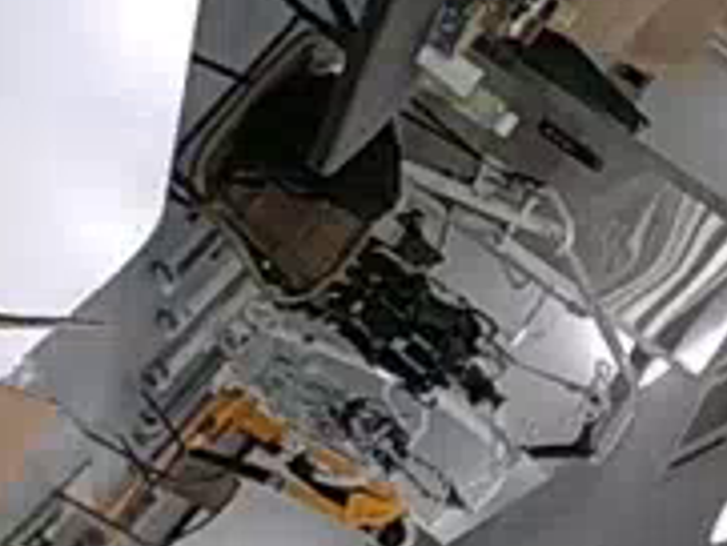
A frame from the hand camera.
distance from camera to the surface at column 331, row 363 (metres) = 5.21
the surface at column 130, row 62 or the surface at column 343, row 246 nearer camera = surface at column 130, row 62
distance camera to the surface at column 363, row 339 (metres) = 3.41
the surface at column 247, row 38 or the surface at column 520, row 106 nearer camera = surface at column 247, row 38
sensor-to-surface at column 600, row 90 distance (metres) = 4.70
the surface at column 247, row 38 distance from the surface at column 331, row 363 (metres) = 2.80
